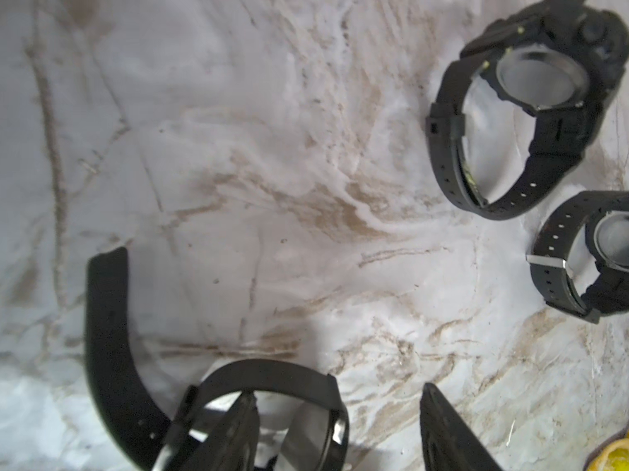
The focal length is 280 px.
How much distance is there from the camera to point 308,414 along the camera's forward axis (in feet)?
0.36

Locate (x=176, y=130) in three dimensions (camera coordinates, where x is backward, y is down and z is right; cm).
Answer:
(-9.8, -3.3, -4.6)

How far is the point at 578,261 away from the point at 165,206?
0.851 ft

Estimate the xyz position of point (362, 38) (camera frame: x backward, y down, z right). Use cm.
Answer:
(-11.7, -7.7, 2.0)

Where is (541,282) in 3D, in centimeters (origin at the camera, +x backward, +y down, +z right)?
(-16.5, 2.8, 14.3)

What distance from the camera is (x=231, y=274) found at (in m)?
0.11

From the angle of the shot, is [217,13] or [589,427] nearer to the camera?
[217,13]

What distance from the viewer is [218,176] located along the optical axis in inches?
4.09

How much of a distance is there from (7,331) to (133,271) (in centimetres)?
3.6

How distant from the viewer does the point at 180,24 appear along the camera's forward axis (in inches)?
3.78

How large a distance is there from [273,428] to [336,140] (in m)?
0.12

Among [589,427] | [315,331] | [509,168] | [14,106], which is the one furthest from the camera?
[589,427]

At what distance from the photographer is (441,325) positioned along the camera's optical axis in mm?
148

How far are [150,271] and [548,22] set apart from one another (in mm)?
168

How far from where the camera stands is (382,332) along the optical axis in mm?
135

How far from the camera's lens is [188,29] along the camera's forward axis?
0.10m

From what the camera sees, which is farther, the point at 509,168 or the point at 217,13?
the point at 509,168

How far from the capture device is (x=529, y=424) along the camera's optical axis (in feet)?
0.61

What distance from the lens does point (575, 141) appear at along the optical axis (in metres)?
0.12

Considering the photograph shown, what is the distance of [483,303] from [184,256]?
0.525 ft

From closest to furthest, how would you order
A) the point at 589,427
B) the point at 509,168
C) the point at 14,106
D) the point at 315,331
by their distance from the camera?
the point at 14,106 < the point at 315,331 < the point at 509,168 < the point at 589,427

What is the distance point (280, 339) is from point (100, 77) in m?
0.10
